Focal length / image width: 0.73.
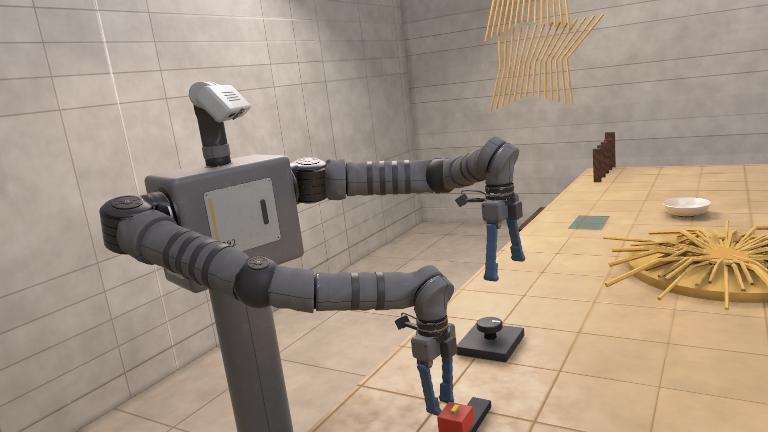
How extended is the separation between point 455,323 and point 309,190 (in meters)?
0.61

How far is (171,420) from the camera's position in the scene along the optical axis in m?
2.71

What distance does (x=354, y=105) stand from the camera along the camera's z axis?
4.70 meters

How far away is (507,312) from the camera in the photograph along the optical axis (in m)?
1.75

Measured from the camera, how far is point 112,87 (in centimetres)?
283.8

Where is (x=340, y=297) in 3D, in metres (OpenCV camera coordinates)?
(-0.082, 0.153, 1.063)

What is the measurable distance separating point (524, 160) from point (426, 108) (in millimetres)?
1073

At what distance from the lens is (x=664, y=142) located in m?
4.50

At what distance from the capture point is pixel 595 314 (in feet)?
5.45

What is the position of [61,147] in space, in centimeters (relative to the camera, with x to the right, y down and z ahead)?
(-149.7, -31.8, 262.6)

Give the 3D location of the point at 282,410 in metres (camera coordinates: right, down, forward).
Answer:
(-0.275, 0.528, 1.535)

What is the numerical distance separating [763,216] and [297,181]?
201.7cm

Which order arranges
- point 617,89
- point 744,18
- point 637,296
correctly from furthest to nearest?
point 617,89 → point 744,18 → point 637,296

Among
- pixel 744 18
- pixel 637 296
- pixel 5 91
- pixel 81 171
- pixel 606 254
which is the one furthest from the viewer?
pixel 744 18

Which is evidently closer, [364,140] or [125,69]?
[125,69]

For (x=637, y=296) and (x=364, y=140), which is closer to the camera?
(x=637, y=296)

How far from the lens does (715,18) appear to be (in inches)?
162.36

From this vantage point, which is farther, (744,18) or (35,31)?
(744,18)

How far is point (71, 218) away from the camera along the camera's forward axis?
2.67 metres

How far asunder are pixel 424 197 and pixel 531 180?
43.87 inches

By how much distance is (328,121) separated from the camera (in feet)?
14.41

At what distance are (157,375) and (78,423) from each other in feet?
1.51

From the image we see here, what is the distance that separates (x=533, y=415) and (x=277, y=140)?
302.6 centimetres
